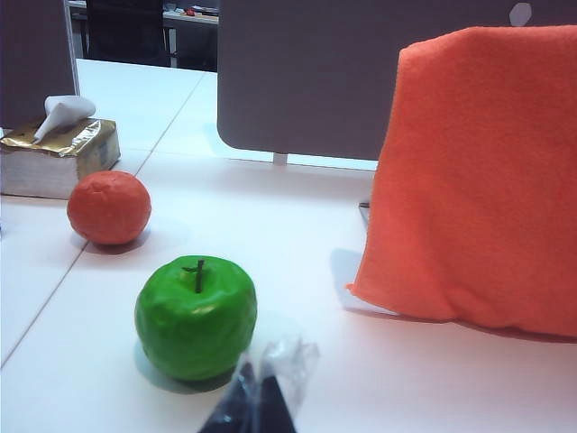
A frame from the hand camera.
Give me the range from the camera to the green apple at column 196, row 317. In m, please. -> about 0.246 metres
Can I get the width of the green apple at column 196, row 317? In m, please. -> about 0.076 metres
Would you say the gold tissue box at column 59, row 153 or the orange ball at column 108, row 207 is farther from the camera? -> the gold tissue box
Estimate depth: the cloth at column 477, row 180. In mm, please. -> about 310 millimetres
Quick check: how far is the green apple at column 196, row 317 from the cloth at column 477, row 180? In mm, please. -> about 225 millimetres
